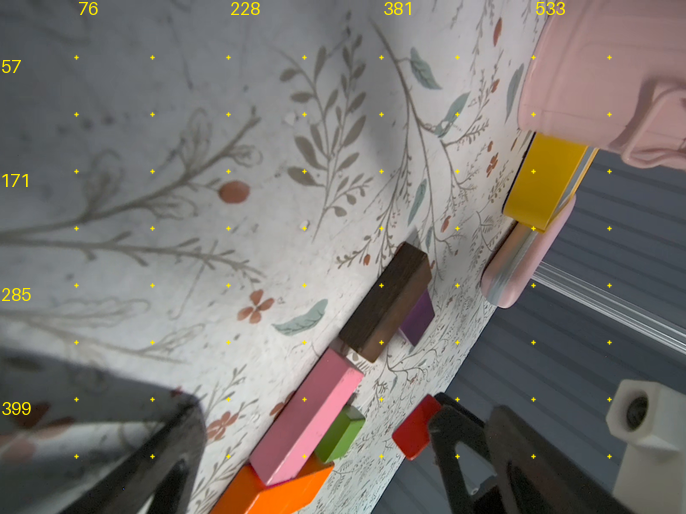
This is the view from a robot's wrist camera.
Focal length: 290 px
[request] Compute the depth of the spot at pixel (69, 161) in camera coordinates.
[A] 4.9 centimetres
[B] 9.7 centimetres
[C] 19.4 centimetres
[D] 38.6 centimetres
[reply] A
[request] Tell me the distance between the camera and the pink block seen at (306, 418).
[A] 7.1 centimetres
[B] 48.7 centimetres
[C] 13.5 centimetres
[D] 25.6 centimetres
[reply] C
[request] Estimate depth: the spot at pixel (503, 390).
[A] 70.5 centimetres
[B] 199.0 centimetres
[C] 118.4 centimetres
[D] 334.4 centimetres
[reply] A
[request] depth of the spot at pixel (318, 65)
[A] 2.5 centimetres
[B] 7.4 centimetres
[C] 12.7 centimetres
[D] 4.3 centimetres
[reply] B
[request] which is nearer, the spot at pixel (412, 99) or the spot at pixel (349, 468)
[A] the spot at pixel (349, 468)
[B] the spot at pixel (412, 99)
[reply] B
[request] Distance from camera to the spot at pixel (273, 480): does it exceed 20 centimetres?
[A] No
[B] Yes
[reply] A
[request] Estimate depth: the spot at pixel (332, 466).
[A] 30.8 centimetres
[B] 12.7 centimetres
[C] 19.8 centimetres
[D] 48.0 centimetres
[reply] C
